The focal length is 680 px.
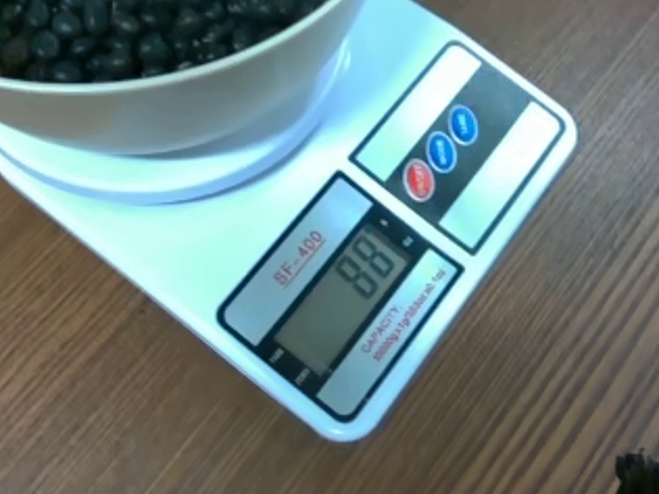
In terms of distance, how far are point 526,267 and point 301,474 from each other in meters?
0.11

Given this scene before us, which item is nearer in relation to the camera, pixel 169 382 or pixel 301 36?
pixel 301 36

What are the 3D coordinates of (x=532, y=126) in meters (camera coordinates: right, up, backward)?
(0.076, 0.045, -0.254)

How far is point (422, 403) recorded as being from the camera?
0.23 meters

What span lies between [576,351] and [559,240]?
0.139 feet

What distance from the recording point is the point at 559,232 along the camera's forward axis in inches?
10.23

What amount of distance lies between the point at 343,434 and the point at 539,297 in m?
0.09

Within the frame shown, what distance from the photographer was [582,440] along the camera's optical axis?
233 mm

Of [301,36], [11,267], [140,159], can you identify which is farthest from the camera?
[11,267]

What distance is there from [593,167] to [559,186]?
0.02m

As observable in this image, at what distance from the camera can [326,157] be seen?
9.41 inches

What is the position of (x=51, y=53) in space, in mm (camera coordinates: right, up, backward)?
(-85, 59, -204)

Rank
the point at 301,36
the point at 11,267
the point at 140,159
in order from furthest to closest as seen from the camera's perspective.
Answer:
1. the point at 11,267
2. the point at 140,159
3. the point at 301,36

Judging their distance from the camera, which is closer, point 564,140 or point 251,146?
point 251,146

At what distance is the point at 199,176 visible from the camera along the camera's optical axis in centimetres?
22.0

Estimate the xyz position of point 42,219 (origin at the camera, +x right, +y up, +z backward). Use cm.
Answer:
(-10.7, 1.0, -25.0)

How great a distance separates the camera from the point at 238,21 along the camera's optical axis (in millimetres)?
216

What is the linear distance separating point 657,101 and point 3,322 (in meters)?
0.27

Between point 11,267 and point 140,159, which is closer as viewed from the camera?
point 140,159

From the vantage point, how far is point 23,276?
24.2 centimetres

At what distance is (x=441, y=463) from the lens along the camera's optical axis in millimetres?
227

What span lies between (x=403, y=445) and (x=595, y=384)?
2.84 inches

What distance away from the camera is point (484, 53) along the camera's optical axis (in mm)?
261
